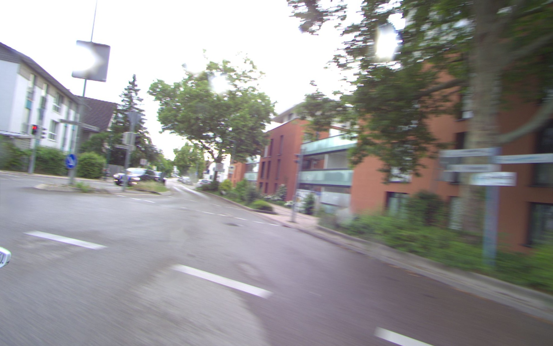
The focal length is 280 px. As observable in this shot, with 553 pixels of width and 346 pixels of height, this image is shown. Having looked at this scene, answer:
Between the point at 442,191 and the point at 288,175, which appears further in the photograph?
the point at 288,175

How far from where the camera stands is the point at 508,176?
1100 centimetres

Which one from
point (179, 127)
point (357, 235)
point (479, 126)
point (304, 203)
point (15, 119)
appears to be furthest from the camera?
point (179, 127)

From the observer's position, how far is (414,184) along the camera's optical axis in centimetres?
1521

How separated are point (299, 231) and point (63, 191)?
8954 mm

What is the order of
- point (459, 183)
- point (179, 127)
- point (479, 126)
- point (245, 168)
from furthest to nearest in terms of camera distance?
point (245, 168) > point (179, 127) > point (459, 183) > point (479, 126)

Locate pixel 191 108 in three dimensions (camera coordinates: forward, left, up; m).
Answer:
(26.85, 8.18, 6.55)

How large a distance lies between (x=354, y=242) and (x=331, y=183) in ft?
55.0

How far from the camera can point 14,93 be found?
21.7m

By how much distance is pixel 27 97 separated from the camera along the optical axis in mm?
23486

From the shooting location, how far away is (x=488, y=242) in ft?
20.2

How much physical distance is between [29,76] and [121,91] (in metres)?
21.8

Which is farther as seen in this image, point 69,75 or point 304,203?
point 304,203

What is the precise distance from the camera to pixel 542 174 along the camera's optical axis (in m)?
10.2

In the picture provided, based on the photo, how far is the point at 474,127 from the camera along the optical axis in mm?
6479

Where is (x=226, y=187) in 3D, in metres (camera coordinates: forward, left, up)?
(25.82, 4.69, -0.60)

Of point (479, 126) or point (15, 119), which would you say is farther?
point (15, 119)

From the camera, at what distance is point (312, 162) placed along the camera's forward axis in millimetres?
31618

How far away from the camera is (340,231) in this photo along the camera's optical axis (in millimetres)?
8876

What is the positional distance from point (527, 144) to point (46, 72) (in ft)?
108

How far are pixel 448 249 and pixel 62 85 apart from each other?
34320mm

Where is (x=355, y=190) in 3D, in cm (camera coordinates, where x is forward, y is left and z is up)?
(1990, -546, -65)

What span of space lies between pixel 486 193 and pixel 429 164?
8.77m
